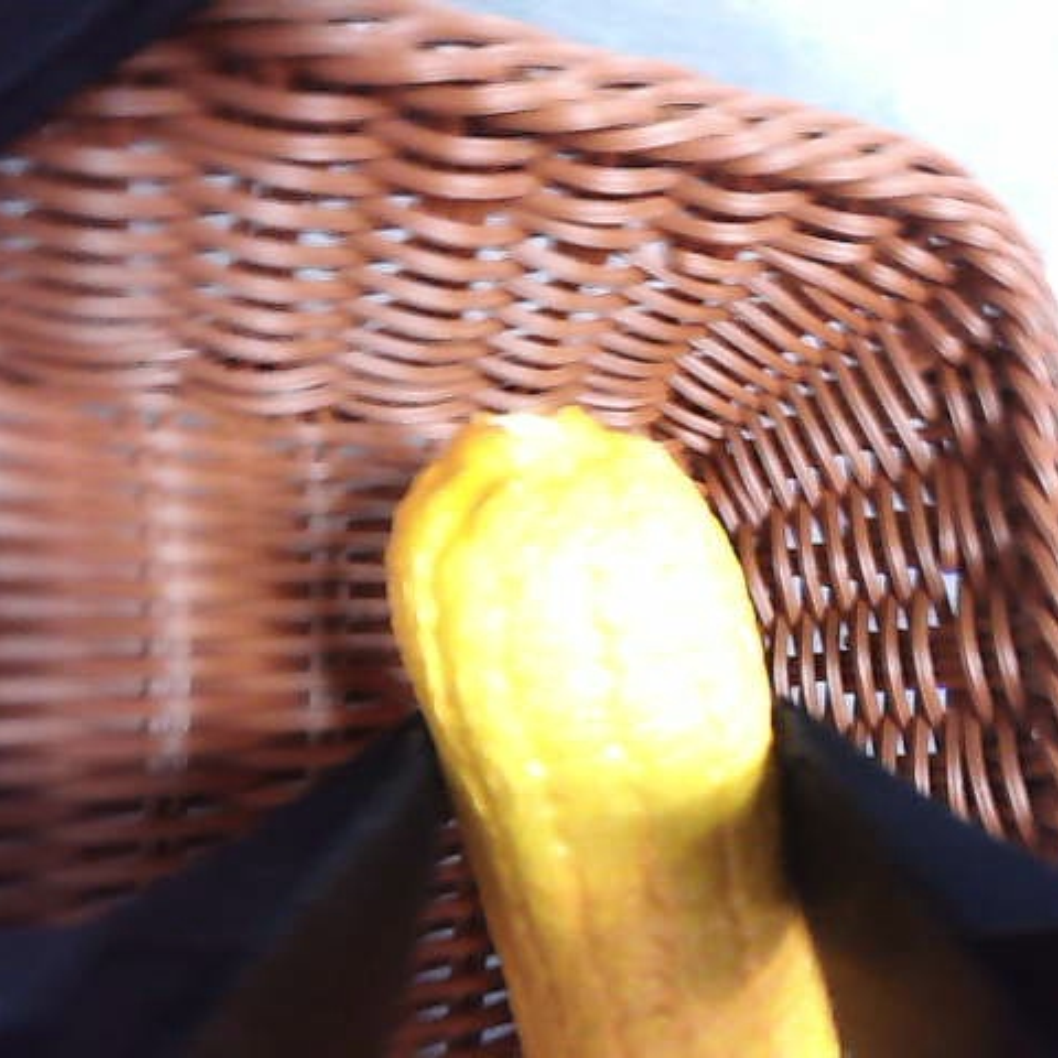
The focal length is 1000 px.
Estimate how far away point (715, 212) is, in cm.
19.0
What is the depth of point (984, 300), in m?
0.196
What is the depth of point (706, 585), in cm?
14.1
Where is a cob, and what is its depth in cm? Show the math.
Location: (594, 706)
Opposite edges: (448, 778), (770, 715)
Span in pixels = √((770 - 448)² + (778 - 715)²) = 328 px
Actual span ≈ 4.7 cm
Depth = focal length × actual span / span in pixels = 1000 × 4.7 / 328 = 14.3 cm
